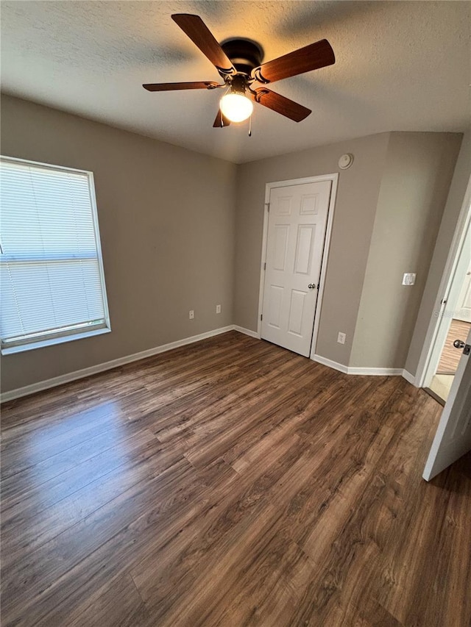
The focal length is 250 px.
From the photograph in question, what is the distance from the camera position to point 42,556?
115 cm

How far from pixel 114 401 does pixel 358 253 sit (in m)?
2.75

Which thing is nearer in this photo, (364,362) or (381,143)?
(381,143)

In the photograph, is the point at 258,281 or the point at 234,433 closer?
the point at 234,433

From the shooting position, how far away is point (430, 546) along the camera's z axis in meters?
1.22

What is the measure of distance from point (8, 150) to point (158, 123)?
1186 mm

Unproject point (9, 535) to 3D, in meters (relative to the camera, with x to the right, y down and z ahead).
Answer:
(-1.11, 1.10, 1.22)

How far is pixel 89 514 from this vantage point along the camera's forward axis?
4.36 feet

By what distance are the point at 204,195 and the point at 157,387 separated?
7.83ft

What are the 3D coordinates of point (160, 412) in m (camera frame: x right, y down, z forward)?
(-0.64, 0.85, 2.11)

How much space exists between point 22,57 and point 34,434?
2437 mm

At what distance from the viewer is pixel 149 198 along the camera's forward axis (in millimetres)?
2674

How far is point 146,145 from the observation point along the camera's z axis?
255 cm

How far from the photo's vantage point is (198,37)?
1004 millimetres

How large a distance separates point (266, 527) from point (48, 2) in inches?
105

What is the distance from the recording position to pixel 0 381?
84.0 inches

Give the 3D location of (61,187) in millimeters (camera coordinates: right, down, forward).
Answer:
(-1535, -1110, 2182)

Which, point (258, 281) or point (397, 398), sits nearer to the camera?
point (397, 398)

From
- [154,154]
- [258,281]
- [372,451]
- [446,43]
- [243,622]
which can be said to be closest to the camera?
[243,622]

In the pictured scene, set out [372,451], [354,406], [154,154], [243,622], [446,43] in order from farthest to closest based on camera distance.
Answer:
[154,154], [354,406], [372,451], [446,43], [243,622]

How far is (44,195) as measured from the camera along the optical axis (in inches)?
83.0

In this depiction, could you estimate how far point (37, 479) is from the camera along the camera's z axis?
1516mm

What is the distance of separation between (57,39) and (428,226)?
3025mm
